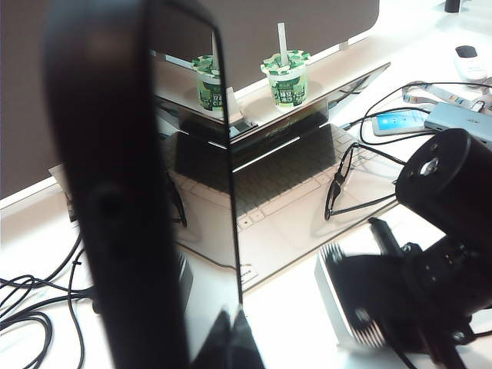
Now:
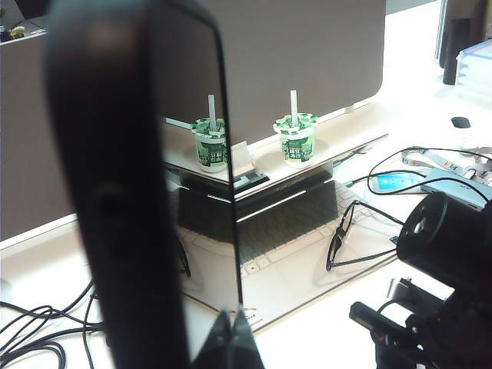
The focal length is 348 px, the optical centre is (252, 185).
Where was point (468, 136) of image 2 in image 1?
[474, 66]
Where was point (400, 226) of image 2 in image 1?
[402, 166]
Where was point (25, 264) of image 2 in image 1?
[5, 233]
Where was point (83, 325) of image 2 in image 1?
[68, 293]
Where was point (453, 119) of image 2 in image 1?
[457, 49]
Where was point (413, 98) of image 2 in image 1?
[413, 30]
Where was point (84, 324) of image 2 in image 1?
[69, 291]
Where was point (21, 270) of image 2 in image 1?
[1, 239]
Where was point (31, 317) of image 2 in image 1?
[13, 288]
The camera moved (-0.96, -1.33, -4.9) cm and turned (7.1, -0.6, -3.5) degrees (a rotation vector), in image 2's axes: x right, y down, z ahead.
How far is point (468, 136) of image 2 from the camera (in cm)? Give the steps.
Same point in image 1: (474, 66)
Lens distortion: small
Without the rotation = (474, 66) rotated by (-7.1, 0.6, 3.5) degrees = (478, 125)
Disparity in y = 125 − 136 = -11 px
Pixels from centre = 125 − 185 = -60 px
Depth = (focal length × move down − pixels from centre × move ahead) / disparity = (348 × (-1.33) − (-60) × (-4.9)) / (-11) = (-462.84 − 294) / (-11) = -756.84 / (-11) = 68.8 cm
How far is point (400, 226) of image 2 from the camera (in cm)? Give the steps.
Same point in image 1: (402, 166)
Lens distortion: small
Without the rotation = (402, 166) rotated by (-7.1, 0.6, 3.5) degrees = (406, 219)
Disparity in y = 219 − 226 = -7 px, too small to triangulate
Estimated depth ≈ 55.5 cm
